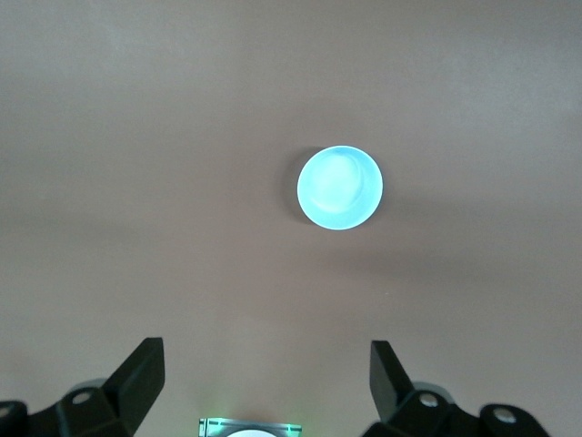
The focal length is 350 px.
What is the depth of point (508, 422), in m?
0.09
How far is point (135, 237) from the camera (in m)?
0.55
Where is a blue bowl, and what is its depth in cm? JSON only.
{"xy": [340, 186], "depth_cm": 53.3}
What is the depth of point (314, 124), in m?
0.51
